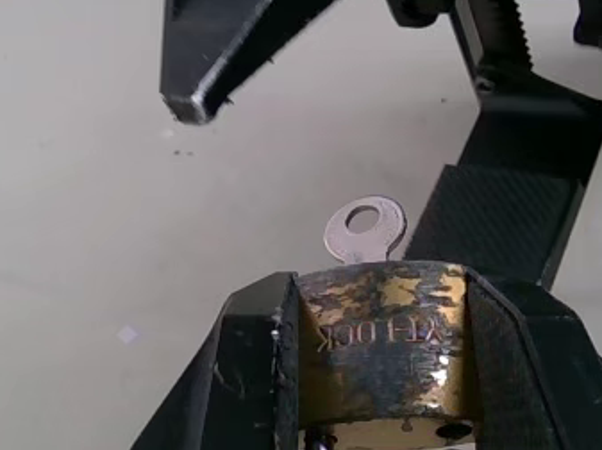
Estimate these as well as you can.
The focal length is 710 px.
Find the thin silvery key. Give the pixel, then the depth in mm. It may not be in the frame, in which case answer "NOT_FOUND".
(x=368, y=229), 118mm
What's the z-distance of the point at (x=208, y=361) from the camera? Report lengths in mm. Reply in plain English.
It's about 73mm away.
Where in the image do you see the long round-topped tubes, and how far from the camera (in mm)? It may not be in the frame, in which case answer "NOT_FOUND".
NOT_FOUND
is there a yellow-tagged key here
Nope
